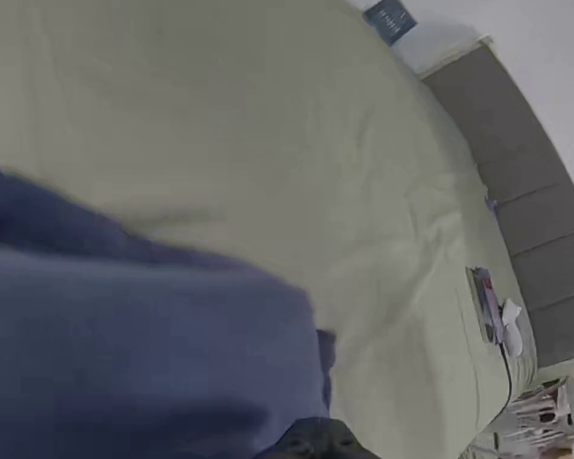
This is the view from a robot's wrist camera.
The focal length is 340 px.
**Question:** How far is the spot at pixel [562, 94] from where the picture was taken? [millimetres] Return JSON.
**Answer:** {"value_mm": 1310}

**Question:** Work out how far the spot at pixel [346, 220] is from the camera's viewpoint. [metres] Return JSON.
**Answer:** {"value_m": 0.286}

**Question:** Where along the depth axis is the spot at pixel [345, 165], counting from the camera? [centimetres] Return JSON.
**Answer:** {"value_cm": 32.6}

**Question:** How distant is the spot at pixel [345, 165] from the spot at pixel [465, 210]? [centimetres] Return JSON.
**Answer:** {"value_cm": 47.4}

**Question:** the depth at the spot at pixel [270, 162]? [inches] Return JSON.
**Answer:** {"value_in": 9.3}

